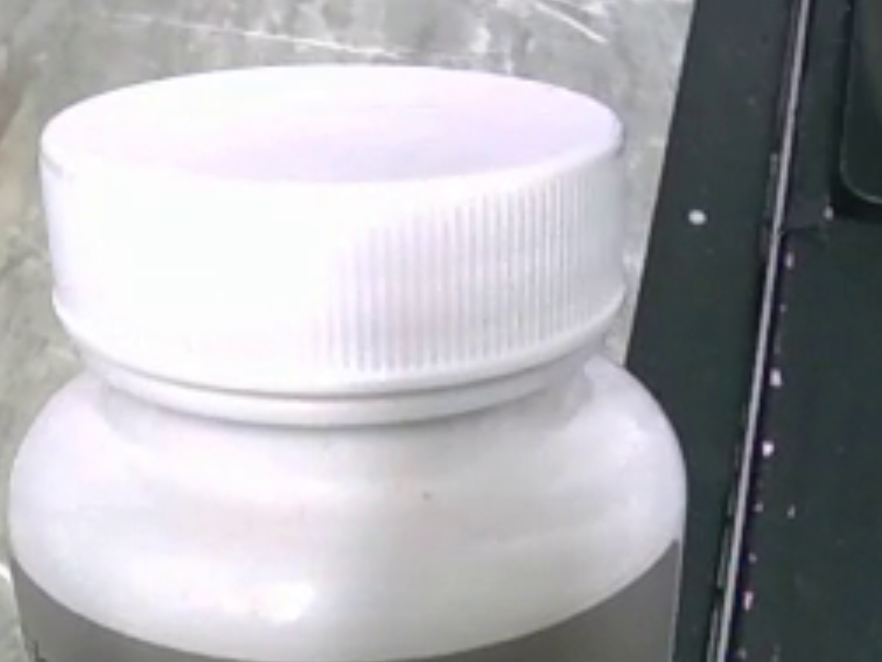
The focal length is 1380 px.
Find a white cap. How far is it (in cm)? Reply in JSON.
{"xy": [327, 229], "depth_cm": 7.5}
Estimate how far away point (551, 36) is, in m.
0.395
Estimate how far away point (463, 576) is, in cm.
8.4
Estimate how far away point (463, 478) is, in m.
0.084
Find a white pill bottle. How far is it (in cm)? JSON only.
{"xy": [351, 499], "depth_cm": 8.3}
